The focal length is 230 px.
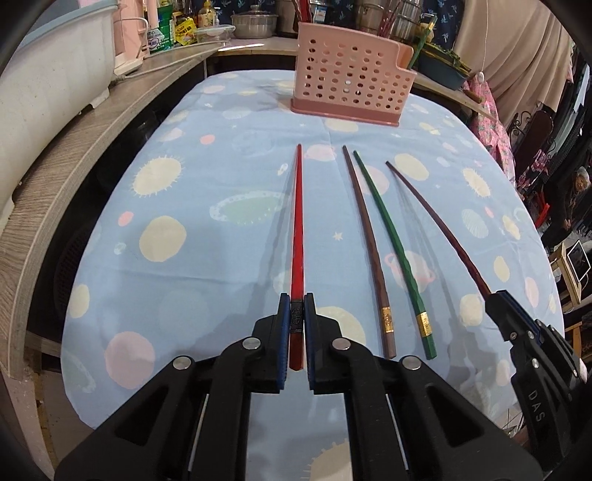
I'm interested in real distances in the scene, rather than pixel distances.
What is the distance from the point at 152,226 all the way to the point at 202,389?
0.174m

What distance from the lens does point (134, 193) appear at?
203 millimetres

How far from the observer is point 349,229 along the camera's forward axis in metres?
0.201

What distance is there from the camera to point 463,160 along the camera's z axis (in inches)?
12.13

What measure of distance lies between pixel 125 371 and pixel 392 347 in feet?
0.668

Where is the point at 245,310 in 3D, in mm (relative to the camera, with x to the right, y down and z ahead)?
(-37, 51, 155)

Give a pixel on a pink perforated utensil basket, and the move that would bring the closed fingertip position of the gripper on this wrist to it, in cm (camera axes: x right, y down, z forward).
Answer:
(352, 85), offset (8.1, -26.0, 14.0)

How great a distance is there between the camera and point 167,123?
0.920 ft

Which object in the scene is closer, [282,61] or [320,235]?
[320,235]

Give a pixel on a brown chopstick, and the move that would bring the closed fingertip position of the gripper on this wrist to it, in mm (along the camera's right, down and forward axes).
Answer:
[370, 238], offset (65, -36, 65)

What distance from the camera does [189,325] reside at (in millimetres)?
144

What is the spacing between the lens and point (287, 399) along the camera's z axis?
12.4 cm

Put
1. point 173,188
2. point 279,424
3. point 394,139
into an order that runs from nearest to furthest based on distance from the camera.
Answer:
1. point 279,424
2. point 173,188
3. point 394,139

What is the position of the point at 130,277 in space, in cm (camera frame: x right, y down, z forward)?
(-14.2, 3.2, 15.5)

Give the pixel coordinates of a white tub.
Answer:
(47, 85)

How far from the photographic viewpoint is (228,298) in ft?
0.520

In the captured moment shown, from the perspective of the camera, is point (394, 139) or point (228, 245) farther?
point (394, 139)

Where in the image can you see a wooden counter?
(73, 155)

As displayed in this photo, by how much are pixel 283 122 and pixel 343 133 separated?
87 millimetres

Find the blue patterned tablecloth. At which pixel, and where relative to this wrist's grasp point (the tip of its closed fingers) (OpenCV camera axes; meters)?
(184, 207), offset (-0.107, -0.065, 0.067)

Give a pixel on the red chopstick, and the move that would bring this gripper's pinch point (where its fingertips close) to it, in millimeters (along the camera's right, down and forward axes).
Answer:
[297,222], offset (1, -49, 53)

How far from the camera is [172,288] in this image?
157mm

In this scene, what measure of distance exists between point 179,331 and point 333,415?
0.124 metres
